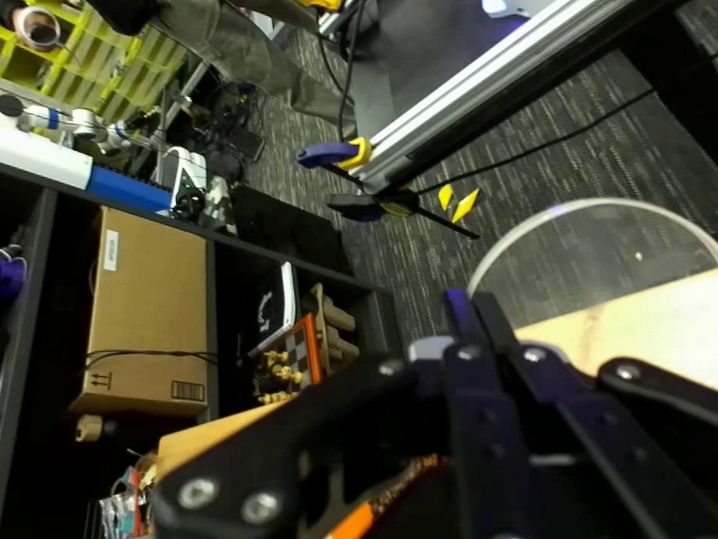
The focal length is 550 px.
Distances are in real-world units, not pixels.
the spot at pixel (564, 494) distance from the spot at pixel (375, 275)	6 feet
the spot at pixel (275, 249) distance from lens	7 feet
distance between the spot at pixel (260, 132) and the spot at pixel (421, 268)	5 feet
